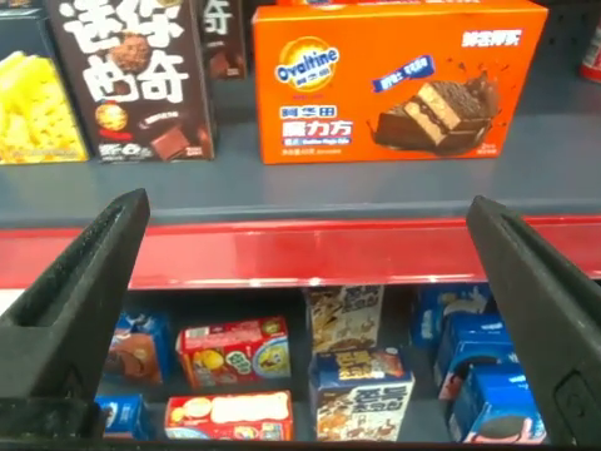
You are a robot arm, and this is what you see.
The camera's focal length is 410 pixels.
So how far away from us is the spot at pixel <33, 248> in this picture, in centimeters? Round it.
26
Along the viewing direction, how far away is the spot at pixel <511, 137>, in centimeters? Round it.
34
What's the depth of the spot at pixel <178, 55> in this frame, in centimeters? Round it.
26
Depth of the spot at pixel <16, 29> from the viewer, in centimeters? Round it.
25
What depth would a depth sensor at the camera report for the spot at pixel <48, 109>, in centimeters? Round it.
29
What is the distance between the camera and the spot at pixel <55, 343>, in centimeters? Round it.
7
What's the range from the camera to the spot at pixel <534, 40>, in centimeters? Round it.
26
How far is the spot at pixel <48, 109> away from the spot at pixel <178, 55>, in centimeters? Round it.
11
